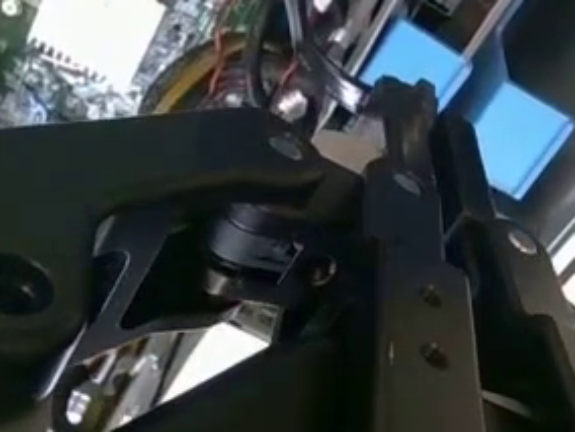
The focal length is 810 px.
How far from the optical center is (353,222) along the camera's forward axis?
11.4 centimetres

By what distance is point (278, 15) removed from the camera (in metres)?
0.283

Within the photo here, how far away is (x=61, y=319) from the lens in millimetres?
74

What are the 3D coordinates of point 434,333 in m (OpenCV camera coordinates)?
(0.016, 0.013, 0.088)

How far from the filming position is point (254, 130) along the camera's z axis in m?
0.114

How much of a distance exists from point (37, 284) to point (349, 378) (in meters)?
0.032

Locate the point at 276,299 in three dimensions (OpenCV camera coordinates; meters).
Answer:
(-0.001, 0.011, 0.113)

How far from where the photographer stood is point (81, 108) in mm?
365

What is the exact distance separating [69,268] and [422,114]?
0.282 ft

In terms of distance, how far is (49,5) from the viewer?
0.338 metres

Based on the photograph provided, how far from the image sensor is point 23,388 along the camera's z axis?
0.074 m

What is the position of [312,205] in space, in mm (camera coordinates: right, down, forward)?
(4, -2, 116)

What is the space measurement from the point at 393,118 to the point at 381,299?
6.1 cm

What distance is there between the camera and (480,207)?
0.129 meters

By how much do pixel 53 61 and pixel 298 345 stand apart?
0.293m

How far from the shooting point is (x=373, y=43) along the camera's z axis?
0.650 ft

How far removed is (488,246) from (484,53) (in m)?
0.096
